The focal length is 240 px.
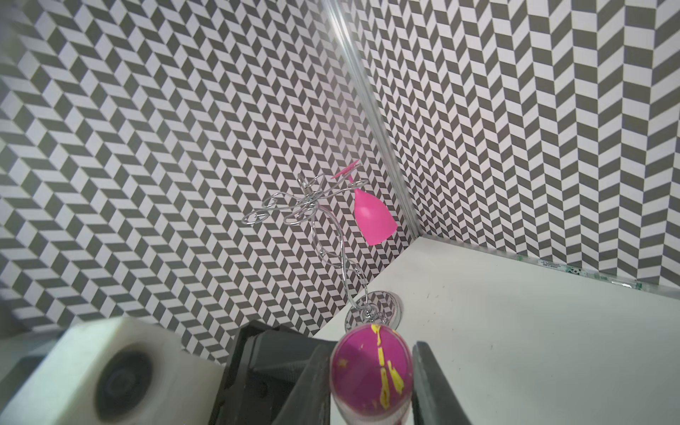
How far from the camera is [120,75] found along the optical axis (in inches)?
16.77

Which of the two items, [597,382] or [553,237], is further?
[553,237]

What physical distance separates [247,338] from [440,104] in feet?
1.754

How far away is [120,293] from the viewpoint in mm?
464

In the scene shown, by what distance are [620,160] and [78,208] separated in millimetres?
873

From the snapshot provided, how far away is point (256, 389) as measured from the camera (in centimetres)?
13.2

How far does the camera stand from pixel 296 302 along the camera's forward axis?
0.660 metres

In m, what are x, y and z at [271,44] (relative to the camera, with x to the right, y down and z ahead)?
(-0.198, -0.384, 0.549)

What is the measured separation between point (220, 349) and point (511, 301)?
65.8 centimetres

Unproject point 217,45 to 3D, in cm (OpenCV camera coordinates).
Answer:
(-29.1, -34.5, 49.4)

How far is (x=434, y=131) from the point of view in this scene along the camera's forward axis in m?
0.560

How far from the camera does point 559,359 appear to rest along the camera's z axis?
36.2 centimetres

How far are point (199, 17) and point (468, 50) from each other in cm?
52.0

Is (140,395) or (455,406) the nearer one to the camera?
(455,406)

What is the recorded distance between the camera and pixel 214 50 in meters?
0.493

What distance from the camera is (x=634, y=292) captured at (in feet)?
1.298

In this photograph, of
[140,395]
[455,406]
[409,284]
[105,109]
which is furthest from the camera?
[409,284]

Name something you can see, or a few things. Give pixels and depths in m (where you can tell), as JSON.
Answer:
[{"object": "pink wine glass", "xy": [373, 217]}, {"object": "rack", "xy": [386, 303], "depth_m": 0.581}, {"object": "lid", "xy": [371, 367], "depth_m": 0.089}]
